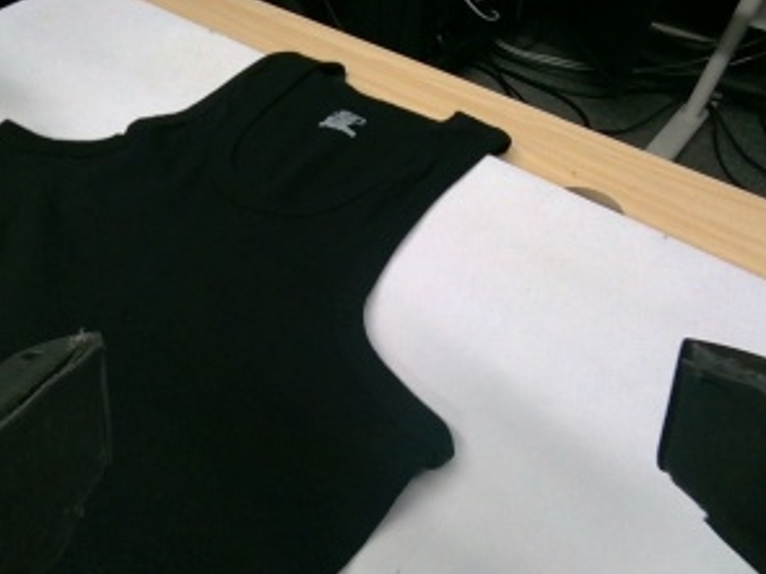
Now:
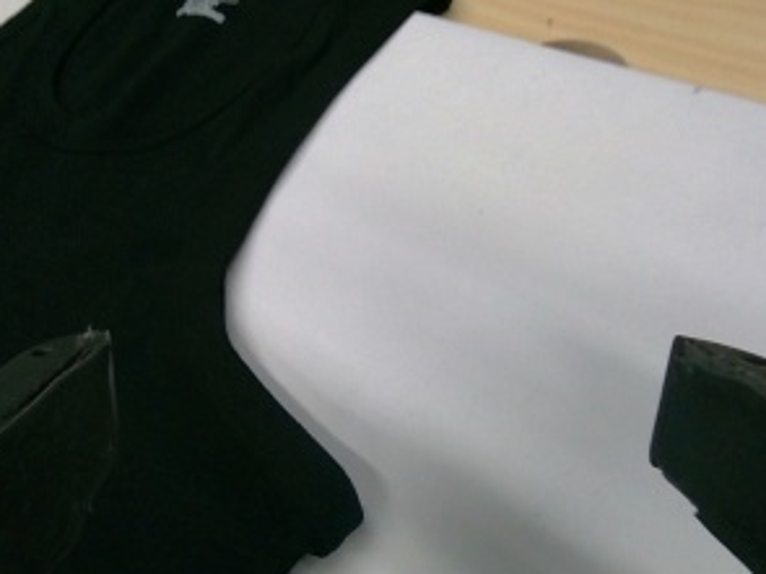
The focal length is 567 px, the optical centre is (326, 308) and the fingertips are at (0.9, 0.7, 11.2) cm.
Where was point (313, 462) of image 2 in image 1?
[425, 415]
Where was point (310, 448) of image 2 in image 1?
[420, 406]
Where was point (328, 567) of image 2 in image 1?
[434, 477]
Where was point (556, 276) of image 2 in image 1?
[574, 334]
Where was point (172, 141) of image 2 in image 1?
[322, 213]
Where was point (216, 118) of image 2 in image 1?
[352, 202]
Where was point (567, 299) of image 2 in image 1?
[580, 349]
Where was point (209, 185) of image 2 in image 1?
[350, 246]
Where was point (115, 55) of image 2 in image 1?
[275, 147]
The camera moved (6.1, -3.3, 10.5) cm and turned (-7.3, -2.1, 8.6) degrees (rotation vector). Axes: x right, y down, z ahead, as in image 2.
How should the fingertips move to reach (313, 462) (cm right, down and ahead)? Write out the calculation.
Same point in image 1: (425, 415)
Lens distortion: small
Without the rotation = (425, 415) rotated by (7.3, 2.1, -8.6) degrees = (454, 325)
Disparity in x = 454 − 313 = 141 px
Pixels from centre = 454 − 326 = 128 px
Depth = (focal length × move right − pixels from centre × move ahead) / disparity = (567 × 6.1 − 128 × 10.5) / 141 = (3458.7 − 1344) / 141 = 2114.7 / 141 = 15.0 cm
Right of the camera = (x − centre x) × depth / focal length = (313 − 326) × 15.0 / 567 = -0.3 cm
Down from the camera = (y − centre y) × depth / focal length = (462 − 308) × 15.0 / 567 = 4.1 cm
Offset = (right, down, depth) − fingertips = (-0.3, 4.1, 15.0) − (0.9, 0.7, 11.2) = (-1.2, 3.4, 3.8) cm
Between the fingers? no
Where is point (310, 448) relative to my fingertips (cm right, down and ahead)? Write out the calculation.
Same point in image 1: (420, 406)
Lens distortion: small
Without the rotation = (420, 406) rotated by (7.3, 2.1, -8.6) degrees = (448, 317)
Disparity in x = 448 − 310 = 138 px
Pixels from centre = 448 − 326 = 122 px
Depth = (focal length × move right − pixels from centre × move ahead) / disparity = (567 × 6.1 − 122 × 10.5) / 138 = (3458.7 − 1281) / 138 = 2177.7 / 138 = 15.8 cm
Right of the camera = (x − centre x) × depth / focal length = (310 − 326) × 15.8 / 567 = -0.4 cm
Down from the camera = (y − centre y) × depth / focal length = (448 − 308) × 15.8 / 567 = 3.9 cm
Offset = (right, down, depth) − fingertips = (-0.4, 3.9, 15.8) − (0.9, 0.7, 11.2) = (-1.3, 3.2, 4.6) cm
Between the fingers? no
